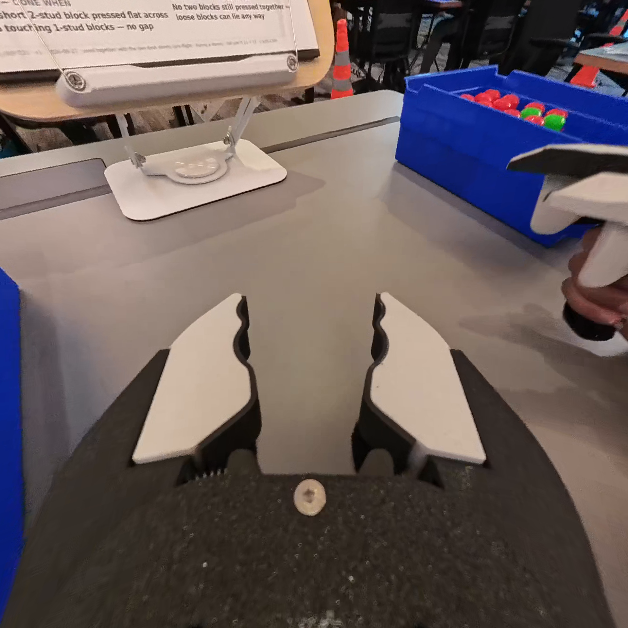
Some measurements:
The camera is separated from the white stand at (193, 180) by 14.2 inches.
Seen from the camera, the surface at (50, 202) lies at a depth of 13.1 inches.
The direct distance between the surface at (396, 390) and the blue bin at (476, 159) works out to 15.0 inches.
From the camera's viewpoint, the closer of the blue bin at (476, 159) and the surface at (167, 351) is the surface at (167, 351).
